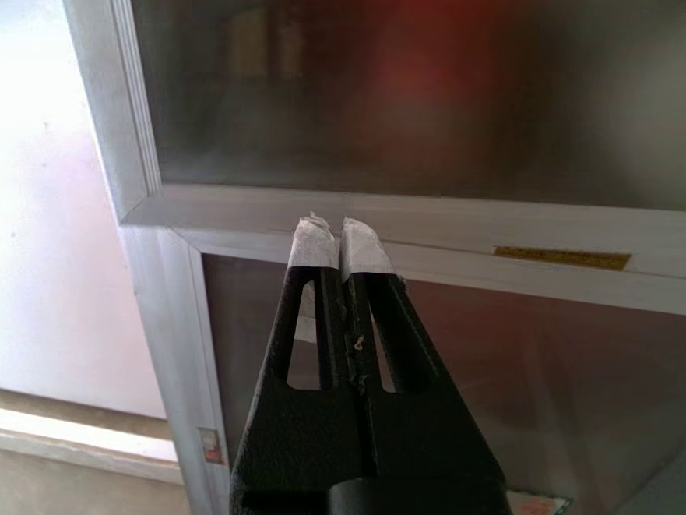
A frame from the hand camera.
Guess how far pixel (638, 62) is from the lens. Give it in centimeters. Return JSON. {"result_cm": 30.2}
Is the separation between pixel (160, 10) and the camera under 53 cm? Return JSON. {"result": true}
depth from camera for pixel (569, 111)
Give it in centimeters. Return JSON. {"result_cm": 32.2}
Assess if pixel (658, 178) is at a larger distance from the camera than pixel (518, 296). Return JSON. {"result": false}
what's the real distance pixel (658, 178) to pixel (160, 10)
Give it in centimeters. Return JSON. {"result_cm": 33.1}
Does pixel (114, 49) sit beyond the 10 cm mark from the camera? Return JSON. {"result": true}
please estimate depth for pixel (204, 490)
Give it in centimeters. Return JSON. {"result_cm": 70.2}
